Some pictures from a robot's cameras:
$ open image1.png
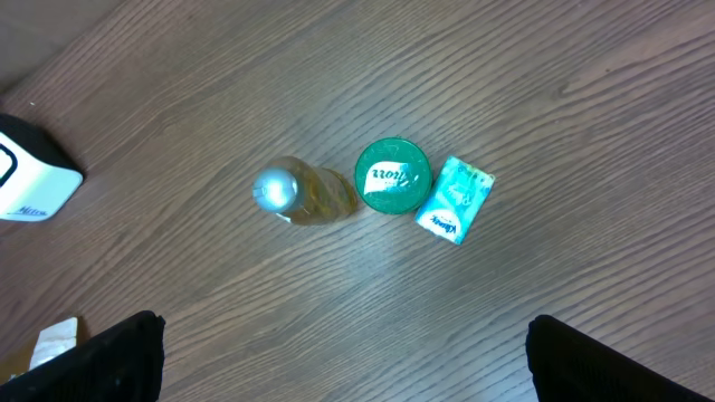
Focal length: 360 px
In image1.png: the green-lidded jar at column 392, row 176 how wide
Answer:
About 6.4cm
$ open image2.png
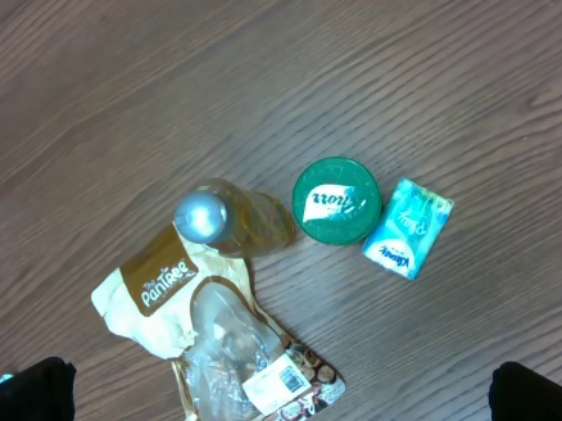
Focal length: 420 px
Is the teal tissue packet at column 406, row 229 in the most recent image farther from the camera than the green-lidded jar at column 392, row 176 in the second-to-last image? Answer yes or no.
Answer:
Yes
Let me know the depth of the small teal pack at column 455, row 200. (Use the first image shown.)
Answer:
About 34.6cm
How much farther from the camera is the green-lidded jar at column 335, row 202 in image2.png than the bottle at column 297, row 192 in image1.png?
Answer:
6.3cm
